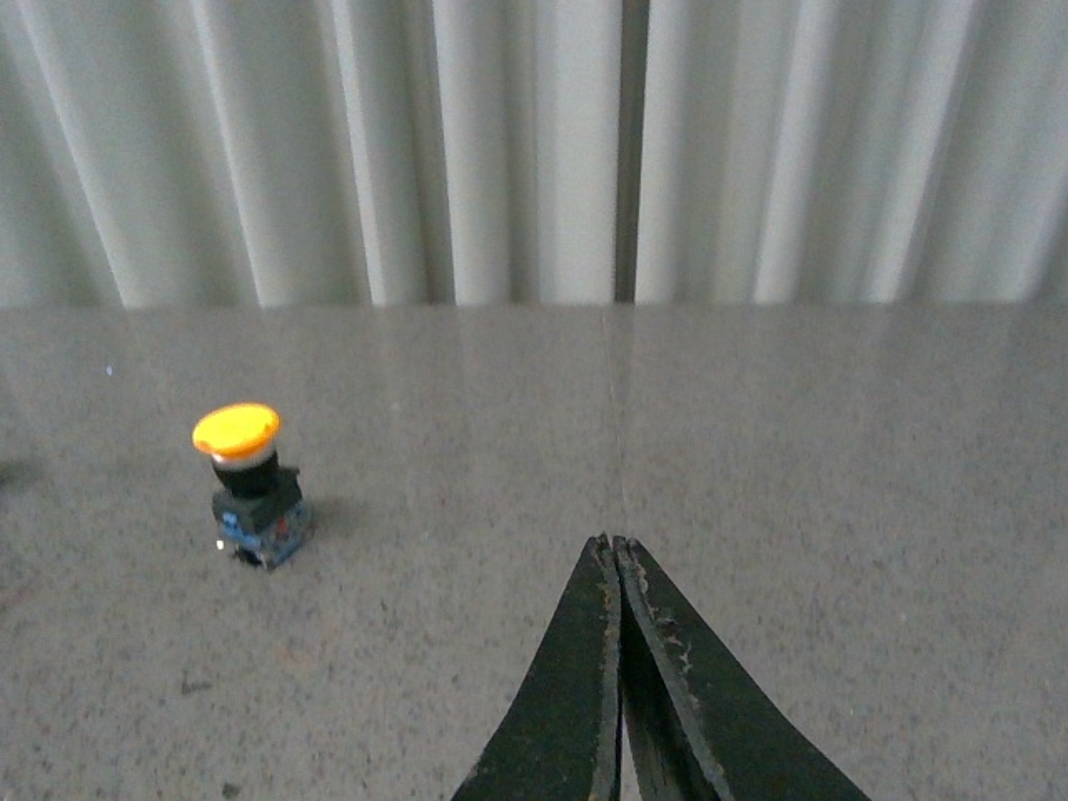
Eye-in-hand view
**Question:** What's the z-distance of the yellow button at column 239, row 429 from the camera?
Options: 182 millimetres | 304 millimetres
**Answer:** 304 millimetres

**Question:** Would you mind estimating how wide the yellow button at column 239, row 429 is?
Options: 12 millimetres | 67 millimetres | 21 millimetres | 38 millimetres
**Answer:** 38 millimetres

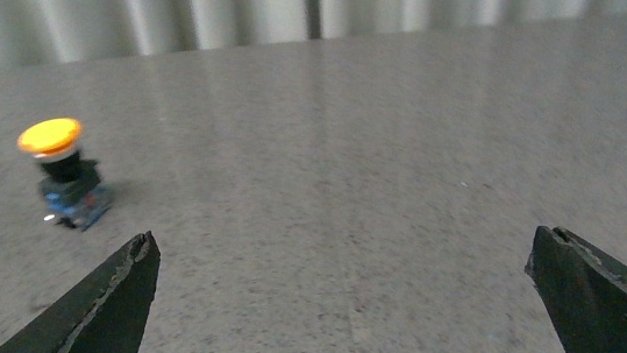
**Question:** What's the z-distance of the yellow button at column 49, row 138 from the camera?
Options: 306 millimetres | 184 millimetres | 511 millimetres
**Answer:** 306 millimetres

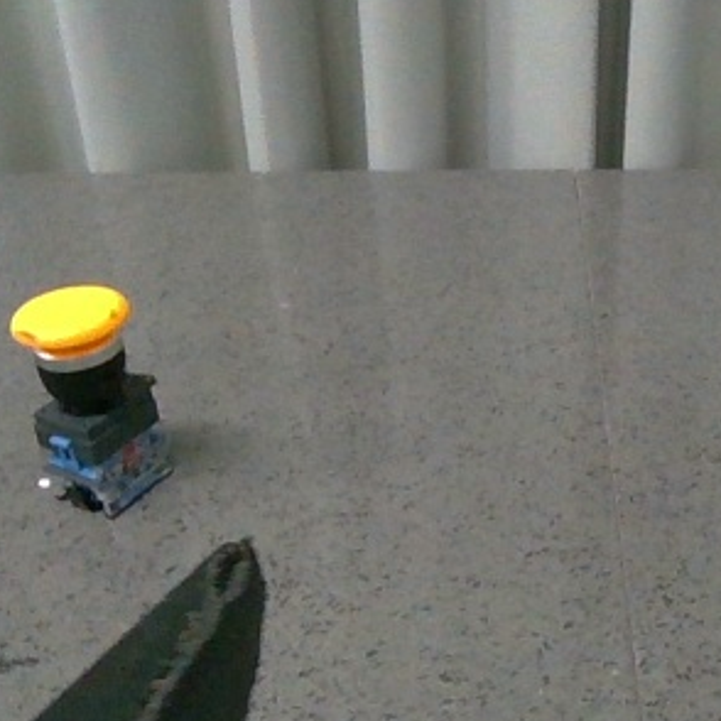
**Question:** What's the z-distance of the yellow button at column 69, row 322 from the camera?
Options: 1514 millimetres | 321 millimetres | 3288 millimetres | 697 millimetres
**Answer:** 321 millimetres

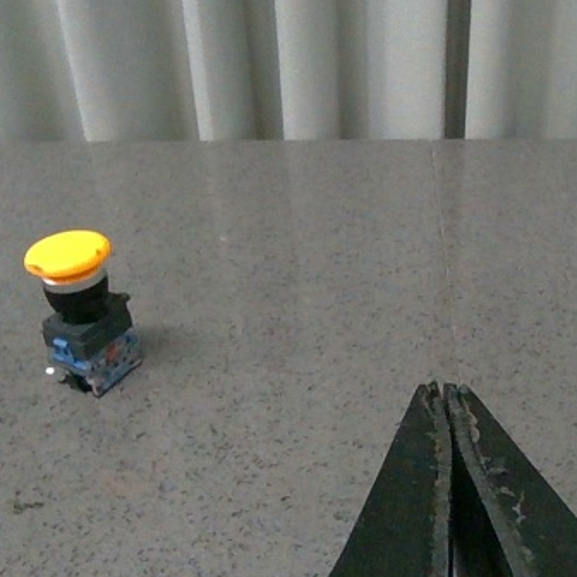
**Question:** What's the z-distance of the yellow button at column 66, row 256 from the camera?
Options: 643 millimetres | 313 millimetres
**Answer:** 313 millimetres

